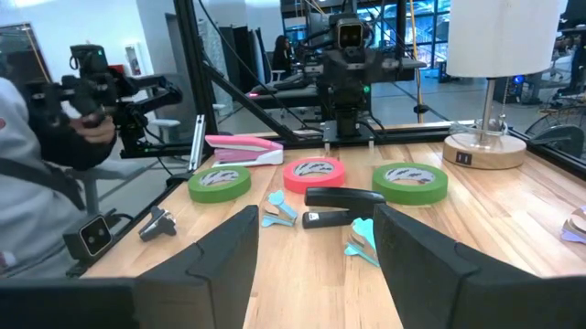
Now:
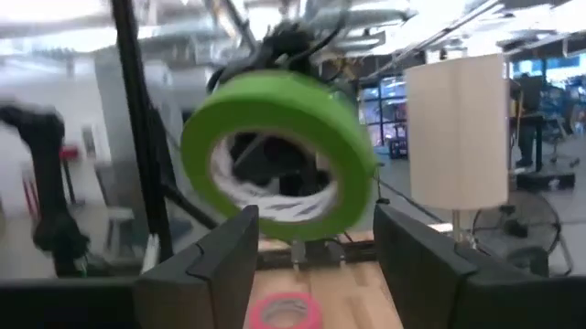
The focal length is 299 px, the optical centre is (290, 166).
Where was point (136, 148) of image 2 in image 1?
[180, 28]
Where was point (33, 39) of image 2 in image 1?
out of view
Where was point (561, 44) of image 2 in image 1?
out of view
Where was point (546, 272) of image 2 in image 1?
[577, 152]
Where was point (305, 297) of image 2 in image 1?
[333, 161]
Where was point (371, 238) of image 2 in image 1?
[401, 126]
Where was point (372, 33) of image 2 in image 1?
out of view
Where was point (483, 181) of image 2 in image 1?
[523, 43]
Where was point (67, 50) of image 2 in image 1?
out of view
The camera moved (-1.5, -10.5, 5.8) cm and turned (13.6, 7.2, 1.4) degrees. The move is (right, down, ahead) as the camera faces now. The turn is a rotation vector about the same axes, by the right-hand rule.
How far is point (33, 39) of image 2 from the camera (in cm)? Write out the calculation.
In image 1: out of view, so can't triangulate
Estimated depth ≈ 360.0 cm
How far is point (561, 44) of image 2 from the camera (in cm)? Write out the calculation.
In image 1: out of view, so can't triangulate
Estimated depth ≈ 424.1 cm
